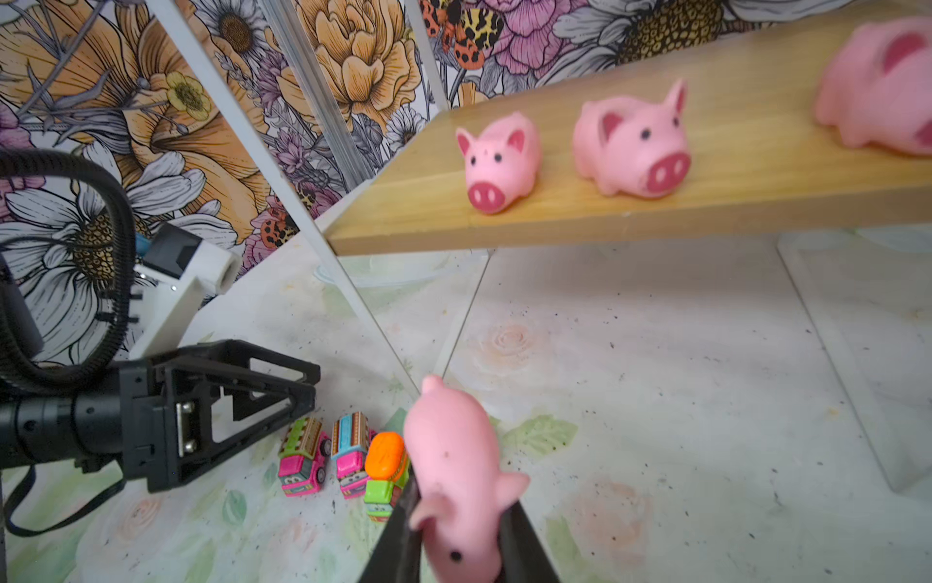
the small pink plastic pig at (629, 138) width across	4 cm.
the small pink rubbery pig at (467, 490)-the small pink plastic pig at (629, 138) closer to camera	The small pink rubbery pig.
